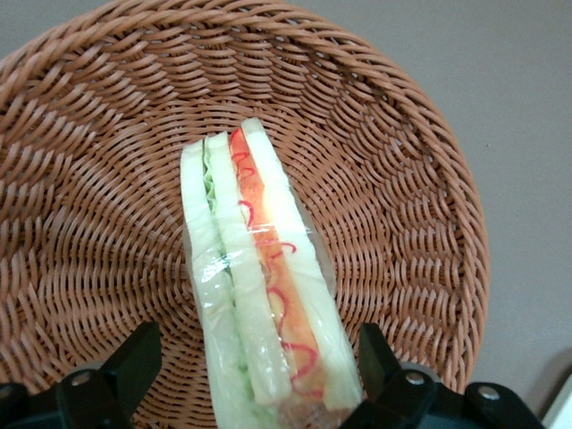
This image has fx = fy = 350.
please estimate depth for the reddish-brown wicker basket @ 80,206
Round it.
Answer:
8 in or so.
I want to know how far the spot at pixel 24,283 is from the camera. Round it.
Answer:
I'd say 8 in.
Which is at a greater distance from the camera, the spot at pixel 375,130 or the spot at pixel 307,229?
Answer:
The spot at pixel 375,130 is deeper.
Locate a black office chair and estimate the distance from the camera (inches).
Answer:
I don't see a black office chair.
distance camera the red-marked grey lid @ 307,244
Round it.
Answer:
I can't answer that: there isn't a red-marked grey lid in the photo.
